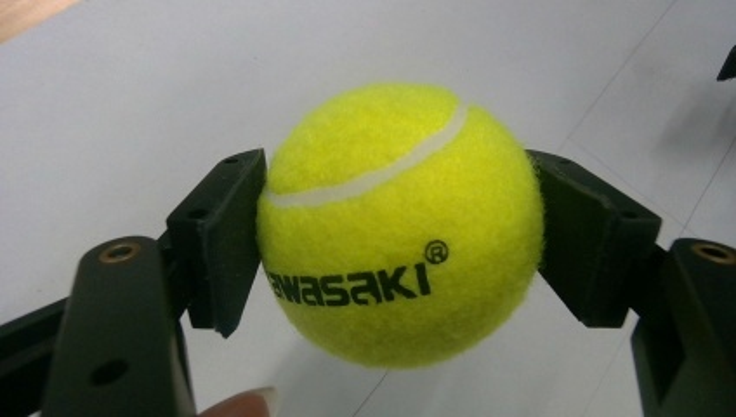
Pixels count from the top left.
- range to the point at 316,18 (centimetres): 26.4
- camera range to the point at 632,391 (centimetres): 20.6
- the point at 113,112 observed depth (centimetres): 22.2
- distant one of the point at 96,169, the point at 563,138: point at 563,138
